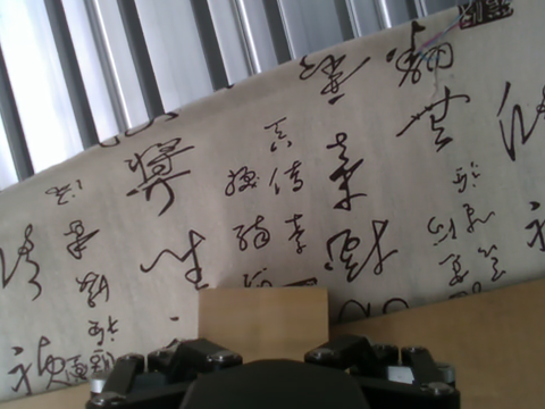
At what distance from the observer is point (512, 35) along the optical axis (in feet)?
0.95

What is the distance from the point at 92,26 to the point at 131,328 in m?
0.17

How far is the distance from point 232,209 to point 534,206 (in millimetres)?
176

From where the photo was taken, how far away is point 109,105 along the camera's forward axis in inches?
11.64

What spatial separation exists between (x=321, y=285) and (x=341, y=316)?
2.1 centimetres

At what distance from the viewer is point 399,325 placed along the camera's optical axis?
0.29m

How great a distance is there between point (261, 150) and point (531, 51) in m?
0.17

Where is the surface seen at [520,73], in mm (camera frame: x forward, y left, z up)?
(294, -143, 76)

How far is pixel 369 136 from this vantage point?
0.969ft

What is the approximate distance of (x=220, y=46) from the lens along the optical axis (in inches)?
11.63

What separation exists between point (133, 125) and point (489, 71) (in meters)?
0.21

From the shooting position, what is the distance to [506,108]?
295mm

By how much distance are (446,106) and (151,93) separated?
170mm

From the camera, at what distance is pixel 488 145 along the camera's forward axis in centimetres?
29.7

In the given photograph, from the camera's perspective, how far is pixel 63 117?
11.63 inches

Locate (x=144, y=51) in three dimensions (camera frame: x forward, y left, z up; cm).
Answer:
(29.5, 7.3, 8.7)

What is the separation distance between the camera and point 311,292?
24.0cm

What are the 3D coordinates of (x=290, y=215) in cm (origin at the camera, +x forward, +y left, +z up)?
(29.6, -1.0, -0.6)
